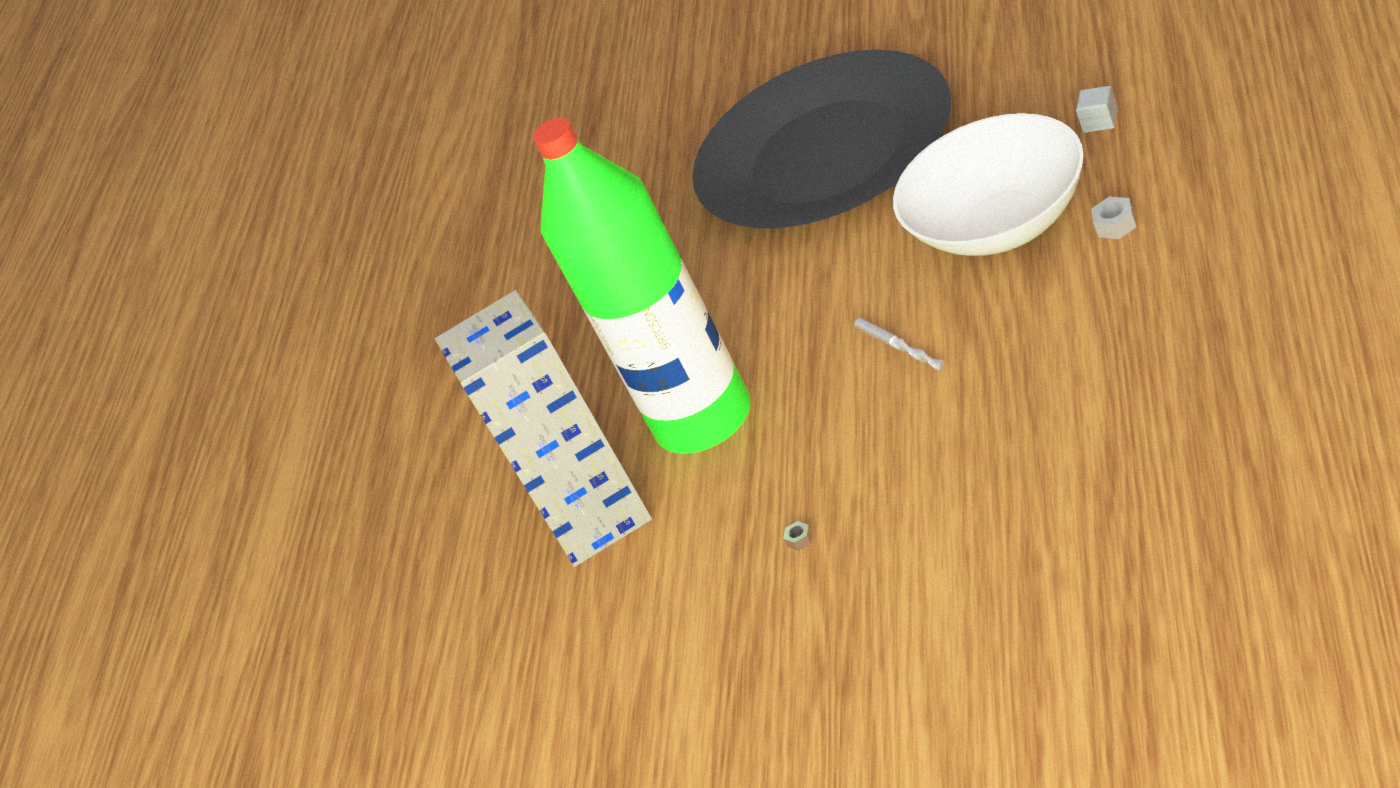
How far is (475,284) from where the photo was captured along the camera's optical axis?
214.6 cm

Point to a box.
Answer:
(543,427)

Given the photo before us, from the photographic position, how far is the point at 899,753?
1.542m

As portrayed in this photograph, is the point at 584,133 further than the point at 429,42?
No

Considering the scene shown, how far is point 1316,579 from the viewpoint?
1.514m

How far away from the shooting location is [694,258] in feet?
6.702

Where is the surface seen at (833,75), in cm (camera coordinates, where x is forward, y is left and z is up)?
(214.5, -12.8, 30.5)

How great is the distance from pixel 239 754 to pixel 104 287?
0.783 m

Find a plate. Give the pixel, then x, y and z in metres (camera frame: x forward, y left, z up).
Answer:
(821, 138), at (2.096, -0.114, 0.239)

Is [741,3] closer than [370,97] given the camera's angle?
Yes

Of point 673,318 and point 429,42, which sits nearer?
point 673,318

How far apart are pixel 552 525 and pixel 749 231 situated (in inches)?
15.83

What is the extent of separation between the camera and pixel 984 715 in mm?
1537

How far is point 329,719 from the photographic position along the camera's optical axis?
178.4 centimetres

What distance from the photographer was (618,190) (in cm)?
170.6

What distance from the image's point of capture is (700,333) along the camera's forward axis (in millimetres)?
1793

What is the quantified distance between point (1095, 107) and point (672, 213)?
41.4 cm

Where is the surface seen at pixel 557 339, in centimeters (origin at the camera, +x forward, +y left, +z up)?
(203.3, 12.9, 4.9)

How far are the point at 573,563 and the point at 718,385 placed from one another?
7.32 inches
